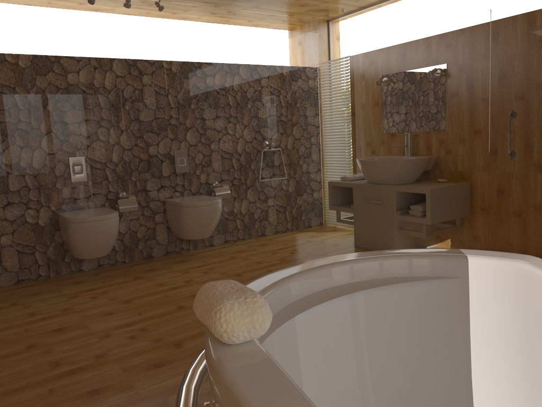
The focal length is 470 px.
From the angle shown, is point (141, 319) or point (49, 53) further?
point (49, 53)

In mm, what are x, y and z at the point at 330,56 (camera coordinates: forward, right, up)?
(5054, 635, 1576)

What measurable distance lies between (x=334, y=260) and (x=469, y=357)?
16.2 inches

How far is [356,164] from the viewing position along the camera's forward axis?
4.73 m

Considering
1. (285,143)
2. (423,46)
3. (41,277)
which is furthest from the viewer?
(285,143)

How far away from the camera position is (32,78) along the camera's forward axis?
351cm

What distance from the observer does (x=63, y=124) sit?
3652 mm

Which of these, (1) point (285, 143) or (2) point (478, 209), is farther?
(1) point (285, 143)

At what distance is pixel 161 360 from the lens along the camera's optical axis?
7.25 ft

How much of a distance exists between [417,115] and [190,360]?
2.88 metres

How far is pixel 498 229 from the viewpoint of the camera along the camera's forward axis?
2.77 meters

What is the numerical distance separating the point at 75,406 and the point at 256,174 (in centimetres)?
309

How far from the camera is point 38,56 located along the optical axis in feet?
11.5

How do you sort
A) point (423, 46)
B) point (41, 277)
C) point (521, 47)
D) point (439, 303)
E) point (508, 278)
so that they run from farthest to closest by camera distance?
point (423, 46)
point (41, 277)
point (521, 47)
point (439, 303)
point (508, 278)

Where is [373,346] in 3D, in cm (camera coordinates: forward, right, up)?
(119, 26, -36)

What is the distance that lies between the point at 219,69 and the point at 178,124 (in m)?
0.67

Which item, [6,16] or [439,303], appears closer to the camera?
[439,303]

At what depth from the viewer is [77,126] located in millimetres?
3709

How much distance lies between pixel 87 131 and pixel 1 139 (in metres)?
0.61

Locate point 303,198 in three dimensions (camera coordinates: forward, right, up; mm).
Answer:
(5031, 343, 54)

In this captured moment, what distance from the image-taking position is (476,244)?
12.2 feet

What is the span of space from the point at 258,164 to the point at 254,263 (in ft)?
4.00

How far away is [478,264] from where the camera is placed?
3.78 ft
